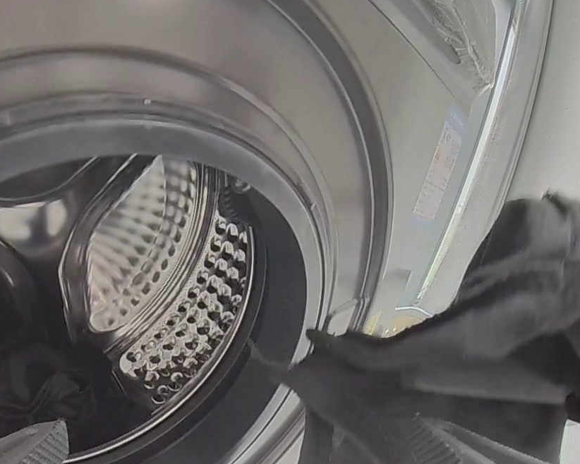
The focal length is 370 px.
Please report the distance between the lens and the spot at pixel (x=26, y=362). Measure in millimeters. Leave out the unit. 289
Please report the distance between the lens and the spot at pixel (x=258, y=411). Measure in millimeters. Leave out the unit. 288
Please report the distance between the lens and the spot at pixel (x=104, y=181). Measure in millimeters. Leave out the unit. 397
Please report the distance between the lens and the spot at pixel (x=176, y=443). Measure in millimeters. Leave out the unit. 303
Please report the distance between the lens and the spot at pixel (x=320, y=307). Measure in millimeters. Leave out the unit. 274
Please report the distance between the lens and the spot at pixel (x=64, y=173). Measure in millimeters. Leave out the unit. 353
